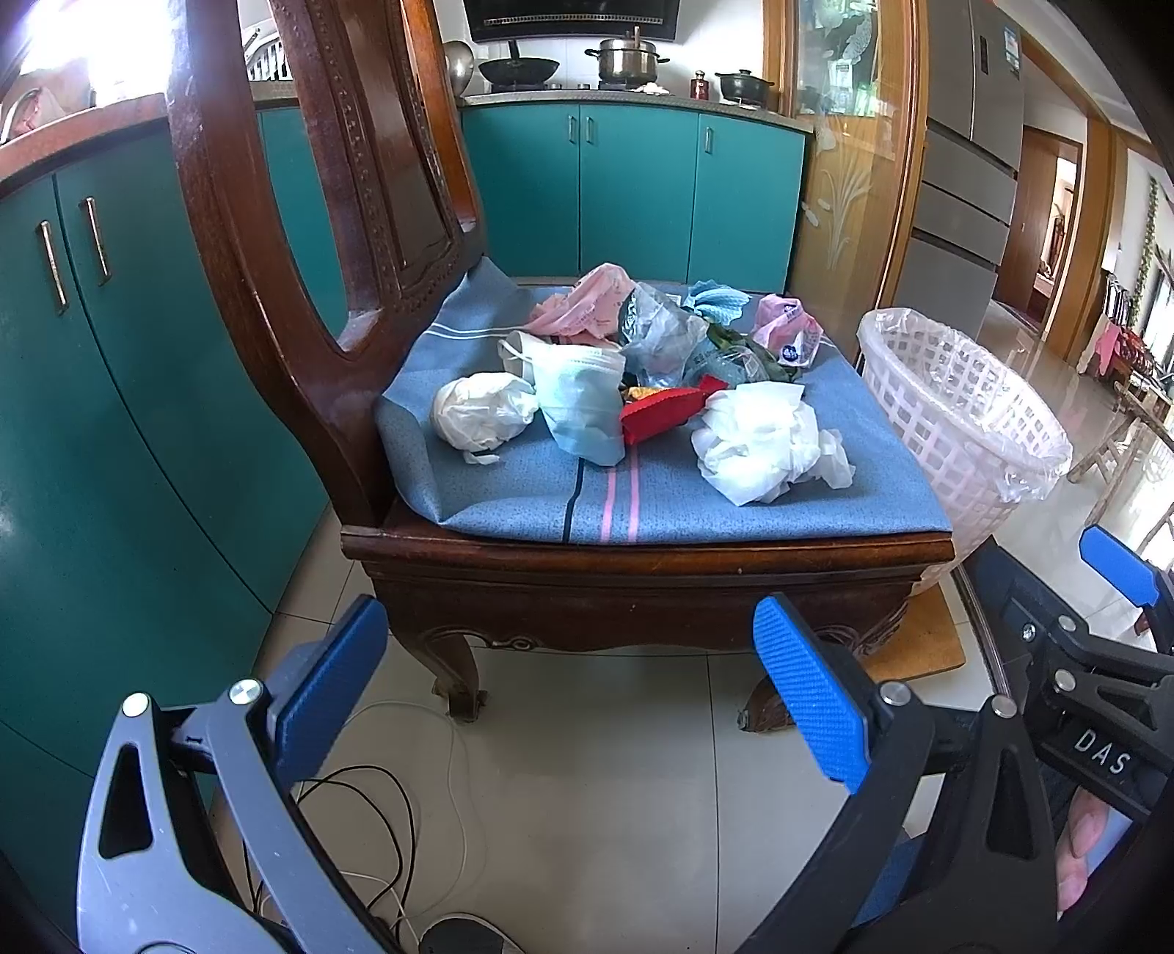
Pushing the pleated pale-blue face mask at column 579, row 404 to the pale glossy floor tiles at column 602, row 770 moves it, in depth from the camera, farther
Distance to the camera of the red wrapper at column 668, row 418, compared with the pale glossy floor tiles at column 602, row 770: closer.
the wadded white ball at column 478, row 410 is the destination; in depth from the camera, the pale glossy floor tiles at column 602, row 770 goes closer
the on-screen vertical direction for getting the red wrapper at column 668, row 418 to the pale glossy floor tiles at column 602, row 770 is down
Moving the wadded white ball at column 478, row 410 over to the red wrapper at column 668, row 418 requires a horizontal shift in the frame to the right.
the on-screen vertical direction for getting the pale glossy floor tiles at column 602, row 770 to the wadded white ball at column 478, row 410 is up
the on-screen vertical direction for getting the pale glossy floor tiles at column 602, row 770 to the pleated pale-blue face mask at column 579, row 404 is up
